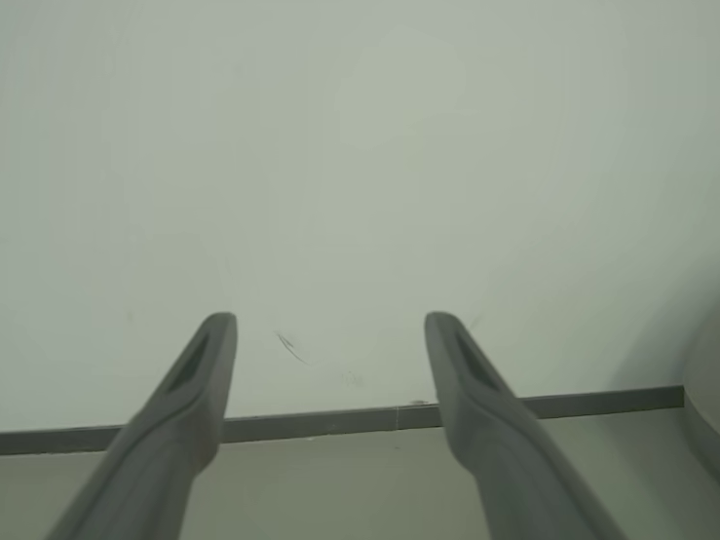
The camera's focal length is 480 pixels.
Can you tell how far point (657, 307) is from the camera?
about 70.1 centimetres
Which of point (524, 274) or point (171, 200) is the shorter distance from the camera?
point (171, 200)
Tell me the distance between point (171, 200) and point (657, 307).
about 68.4 centimetres
